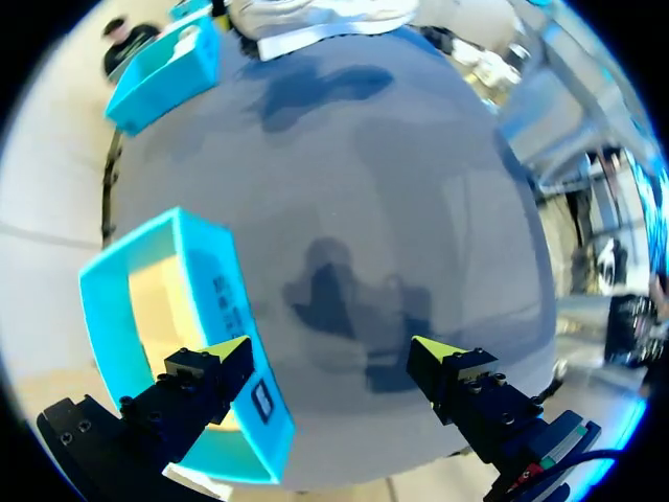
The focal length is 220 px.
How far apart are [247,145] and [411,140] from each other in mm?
304

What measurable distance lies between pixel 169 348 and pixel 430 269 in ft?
1.618

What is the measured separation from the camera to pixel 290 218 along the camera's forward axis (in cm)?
33.8

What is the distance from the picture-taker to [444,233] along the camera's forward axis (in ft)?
1.102

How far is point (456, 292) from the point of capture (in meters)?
0.328

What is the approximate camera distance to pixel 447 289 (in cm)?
32.8

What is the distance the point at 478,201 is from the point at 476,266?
0.403 ft

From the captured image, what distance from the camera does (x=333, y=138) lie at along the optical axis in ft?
1.151

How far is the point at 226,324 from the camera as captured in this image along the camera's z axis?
0.776 feet

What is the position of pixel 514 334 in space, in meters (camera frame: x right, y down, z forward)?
(0.378, 0.162, 0.320)

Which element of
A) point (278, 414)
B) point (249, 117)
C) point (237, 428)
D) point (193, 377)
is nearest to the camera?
point (193, 377)

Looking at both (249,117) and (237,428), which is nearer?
(237,428)

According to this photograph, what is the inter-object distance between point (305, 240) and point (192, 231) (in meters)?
0.168

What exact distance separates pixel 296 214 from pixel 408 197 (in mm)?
184

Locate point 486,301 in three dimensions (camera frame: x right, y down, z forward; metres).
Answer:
(0.281, 0.083, 0.326)

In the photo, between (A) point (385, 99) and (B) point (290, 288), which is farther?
(A) point (385, 99)

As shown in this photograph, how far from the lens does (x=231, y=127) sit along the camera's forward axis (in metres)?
0.356

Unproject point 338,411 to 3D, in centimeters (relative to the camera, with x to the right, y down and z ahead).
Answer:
(1.0, 26.5, 31.0)

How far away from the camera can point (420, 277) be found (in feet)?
1.082

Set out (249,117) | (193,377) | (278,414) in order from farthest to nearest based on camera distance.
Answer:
(249,117) → (278,414) → (193,377)

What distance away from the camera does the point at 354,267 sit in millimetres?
331

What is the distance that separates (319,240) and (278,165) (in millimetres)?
148
